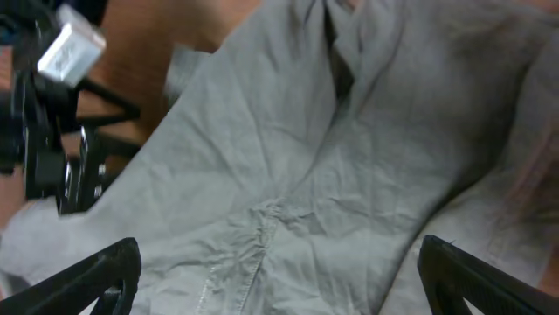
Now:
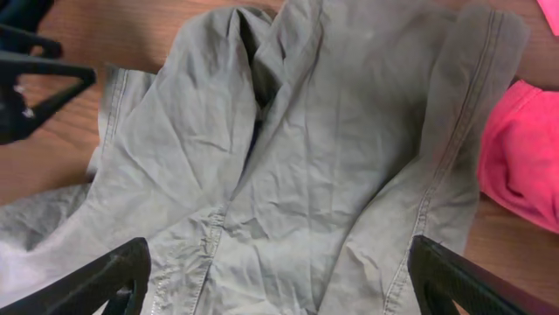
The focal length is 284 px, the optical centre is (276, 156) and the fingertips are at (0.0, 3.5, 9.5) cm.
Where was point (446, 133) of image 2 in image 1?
[540, 143]
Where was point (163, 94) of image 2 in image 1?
[241, 75]
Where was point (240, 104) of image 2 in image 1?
[321, 95]
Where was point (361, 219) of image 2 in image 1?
[431, 225]
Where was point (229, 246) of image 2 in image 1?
[284, 238]
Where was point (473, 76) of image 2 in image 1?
out of view
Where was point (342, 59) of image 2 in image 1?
[421, 56]
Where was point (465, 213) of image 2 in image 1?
[549, 232]
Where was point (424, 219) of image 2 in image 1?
[504, 233]
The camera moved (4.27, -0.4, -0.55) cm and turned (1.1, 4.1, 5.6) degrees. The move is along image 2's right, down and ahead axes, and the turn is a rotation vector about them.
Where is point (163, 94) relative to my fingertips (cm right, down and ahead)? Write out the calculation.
Match in image 1: (241, 75)
Lens distortion: small
With the camera's turn undone = (241, 75) rotated by (-1.1, -4.1, -5.6) degrees = (213, 85)
Shift in x = 213 - 163 = 50 px
Pixels from centre = 213 - 276 = -63 px
Depth = (focal length * move right - pixels from centre * move ahead) / shift = (284 * 4.27 - (-63) * (-0.55)) / 50 = (1212.68 - 34.65) / 50 = 1178.03 / 50 = 23.6 cm
Right of the camera = (x - centre x) * depth / focal length = (163 - 276) * 23.6 / 284 = -9.4 cm
Down from the camera = (y - centre y) * depth / focal length = (94 - 156) * 23.6 / 284 = -5.2 cm
From the fingertips = (right, down, depth) - fingertips = (-9.4, -5.2, 23.6) - (0.0, 3.5, 9.5) = (-9.4, -8.7, 14.1) cm
Between the fingers? no
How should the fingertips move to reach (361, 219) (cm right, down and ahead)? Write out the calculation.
Match in image 1: (431, 225)
Lens distortion: small
With the camera's turn undone = (431, 225) rotated by (-1.1, -4.1, -5.6) degrees = (412, 214)
Shift in x = 412 - 361 = 51 px
Pixels from centre = 412 - 276 = 136 px
Depth = (focal length * move right - pixels from centre * move ahead) / shift = (284 * 4.27 - 136 * (-0.55)) / 51 = (1212.68 - (-74.8)) / 51 = 1287.48 / 51 = 25.2 cm
Right of the camera = (x - centre x) * depth / focal length = (361 - 276) * 25.2 / 284 = 7.5 cm
Down from the camera = (y - centre y) * depth / focal length = (219 - 156) * 25.2 / 284 = 5.6 cm
From the fingertips = (right, down, depth) - fingertips = (7.5, 5.6, 25.2) - (0.0, 3.5, 9.5) = (7.5, 2.1, 15.7) cm
Between the fingers? no
